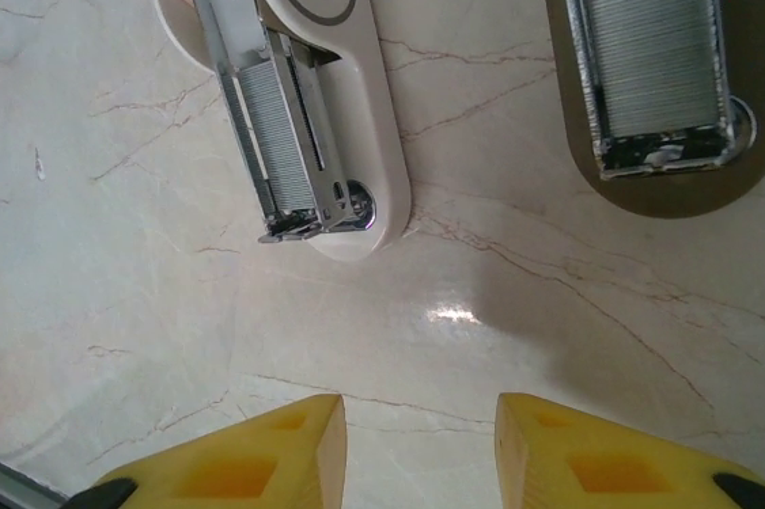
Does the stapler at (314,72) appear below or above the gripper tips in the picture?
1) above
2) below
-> 1
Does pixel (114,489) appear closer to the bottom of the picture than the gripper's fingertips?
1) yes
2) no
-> 1
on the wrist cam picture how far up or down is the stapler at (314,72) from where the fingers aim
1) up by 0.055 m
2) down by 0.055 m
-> 1
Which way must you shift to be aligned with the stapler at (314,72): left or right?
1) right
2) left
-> 2
